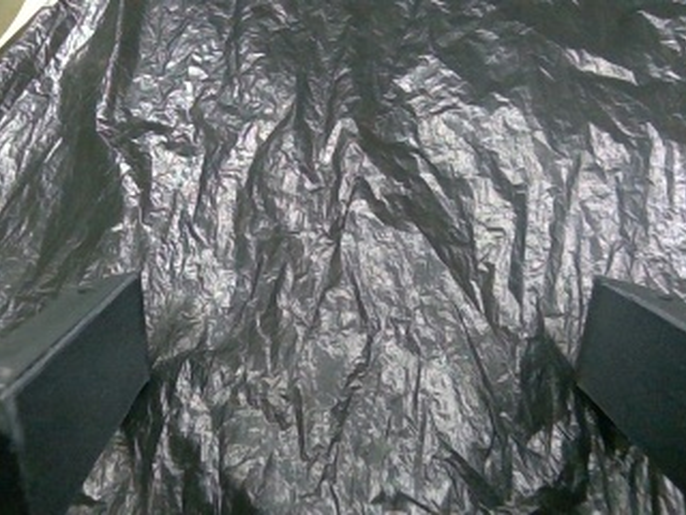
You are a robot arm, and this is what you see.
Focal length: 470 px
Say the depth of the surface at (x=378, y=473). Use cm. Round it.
10 cm.
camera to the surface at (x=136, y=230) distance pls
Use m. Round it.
It's about 0.12 m away.
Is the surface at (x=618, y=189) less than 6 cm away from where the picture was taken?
No
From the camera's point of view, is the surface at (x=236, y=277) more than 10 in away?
No
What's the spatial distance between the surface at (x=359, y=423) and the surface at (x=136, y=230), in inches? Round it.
About 3 in, straight-line.
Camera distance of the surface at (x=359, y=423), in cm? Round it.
The surface at (x=359, y=423) sits about 10 cm away.
